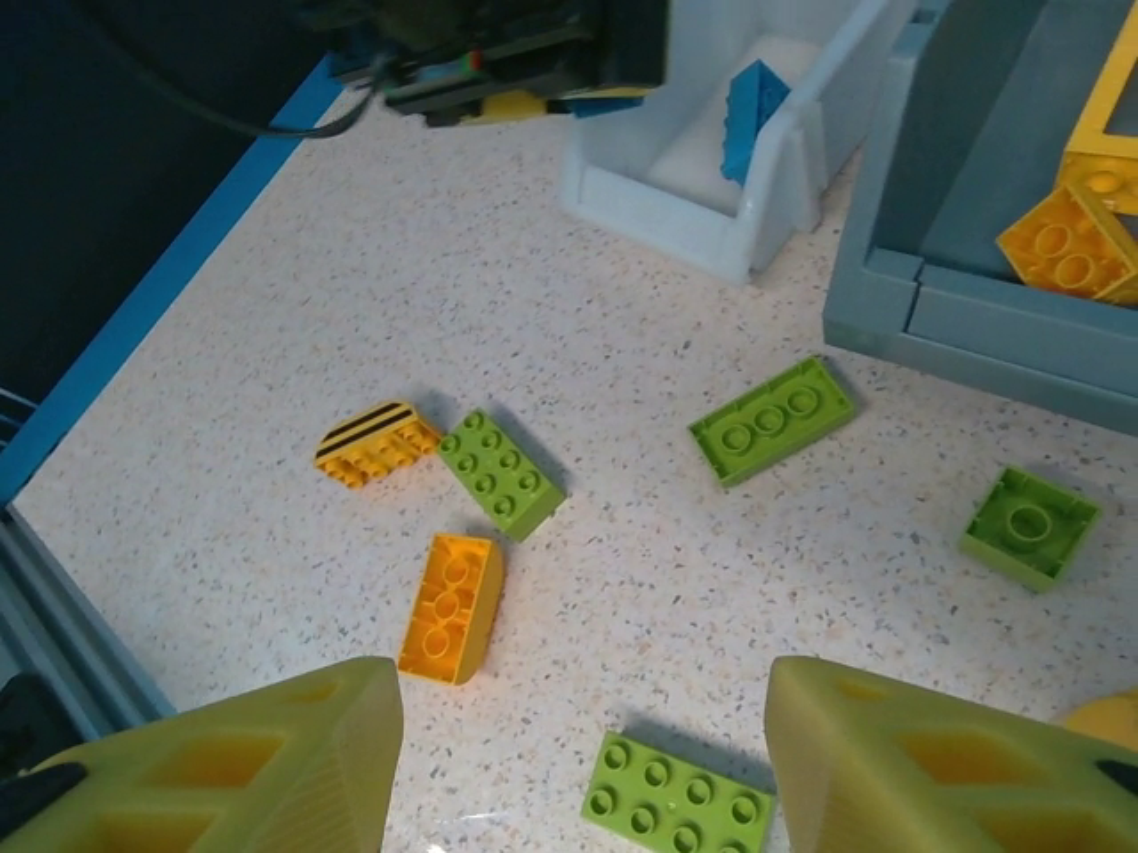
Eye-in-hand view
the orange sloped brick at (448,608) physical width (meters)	0.037
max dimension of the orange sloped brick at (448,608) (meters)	0.065
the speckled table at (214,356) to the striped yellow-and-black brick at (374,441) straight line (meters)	0.203
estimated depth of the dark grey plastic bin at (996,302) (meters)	0.236
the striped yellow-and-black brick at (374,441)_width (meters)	0.035
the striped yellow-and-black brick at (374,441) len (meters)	0.061
